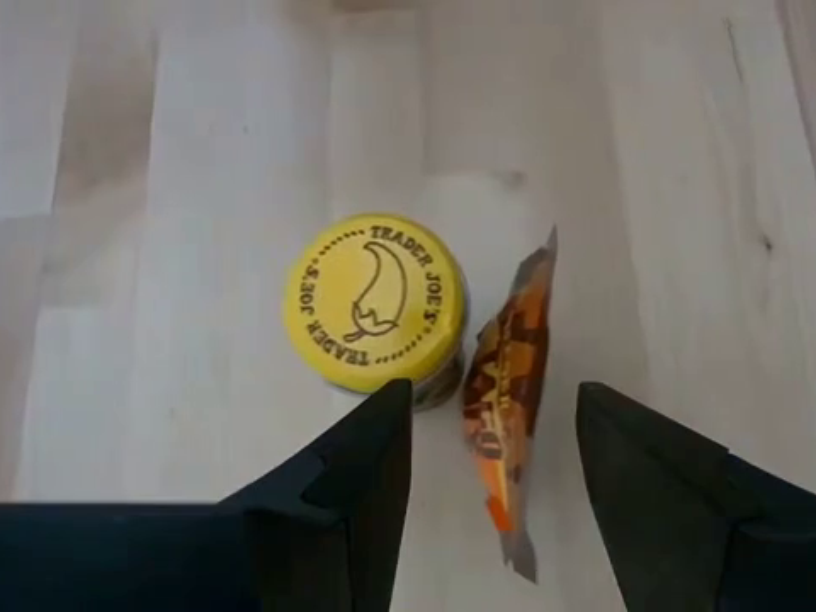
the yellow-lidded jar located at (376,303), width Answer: It's about 5 cm across.
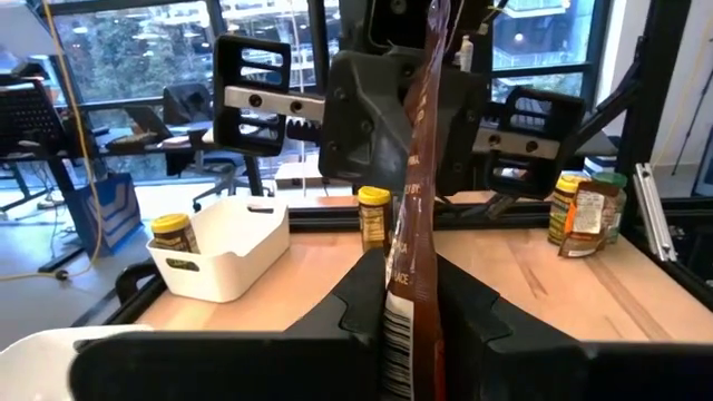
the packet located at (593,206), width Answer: It's about 6 cm across.
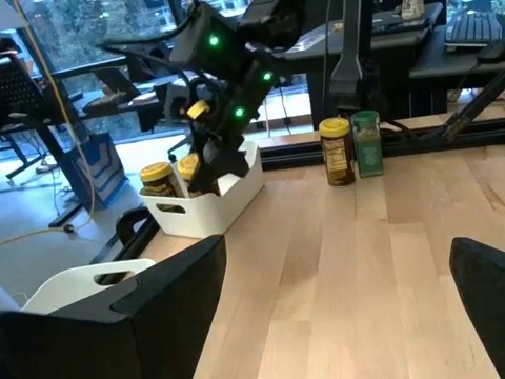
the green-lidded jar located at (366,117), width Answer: It's about 4 cm across.
